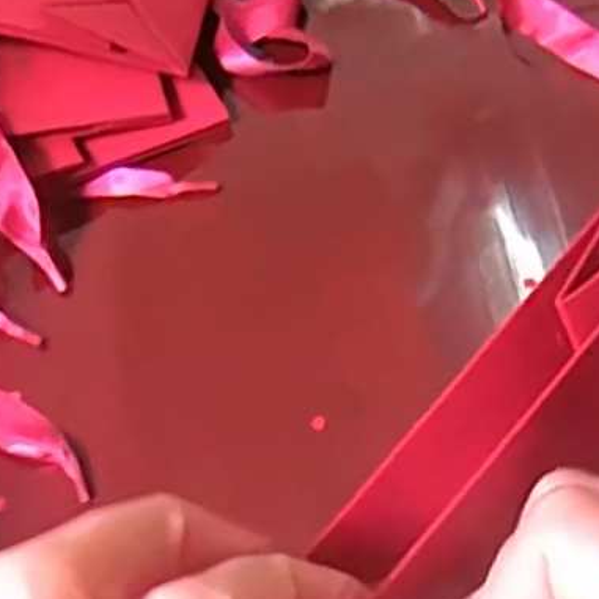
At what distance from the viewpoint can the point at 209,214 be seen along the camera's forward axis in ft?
1.47

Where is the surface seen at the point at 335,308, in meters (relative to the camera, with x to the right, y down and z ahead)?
(0.015, 0.004, 0.403)

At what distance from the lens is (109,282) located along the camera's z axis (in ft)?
1.43

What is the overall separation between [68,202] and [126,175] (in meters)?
0.03

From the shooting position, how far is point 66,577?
141 mm

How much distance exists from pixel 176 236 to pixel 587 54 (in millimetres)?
215

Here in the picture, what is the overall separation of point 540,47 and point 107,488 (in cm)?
29.2

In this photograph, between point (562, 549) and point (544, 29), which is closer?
point (562, 549)

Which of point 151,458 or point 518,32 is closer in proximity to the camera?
point 151,458

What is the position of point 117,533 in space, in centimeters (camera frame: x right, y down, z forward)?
(-2.6, 3.5, 15.1)

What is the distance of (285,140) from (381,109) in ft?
0.16

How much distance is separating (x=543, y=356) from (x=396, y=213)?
0.23m

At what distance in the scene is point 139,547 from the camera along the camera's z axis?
6.02 inches

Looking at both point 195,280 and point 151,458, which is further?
point 195,280

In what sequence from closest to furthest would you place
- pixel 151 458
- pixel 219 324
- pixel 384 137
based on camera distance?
pixel 151 458 < pixel 219 324 < pixel 384 137

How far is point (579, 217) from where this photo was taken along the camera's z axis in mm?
398

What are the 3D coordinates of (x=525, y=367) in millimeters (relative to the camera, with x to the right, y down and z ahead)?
(46, 14, 195)

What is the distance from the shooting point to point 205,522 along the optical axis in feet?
0.54

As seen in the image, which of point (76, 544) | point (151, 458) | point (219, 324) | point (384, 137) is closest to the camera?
point (76, 544)

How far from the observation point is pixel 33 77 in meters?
0.48

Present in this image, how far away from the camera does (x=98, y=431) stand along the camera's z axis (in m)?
0.38

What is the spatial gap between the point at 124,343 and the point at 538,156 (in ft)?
0.63

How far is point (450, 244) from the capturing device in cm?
40.2
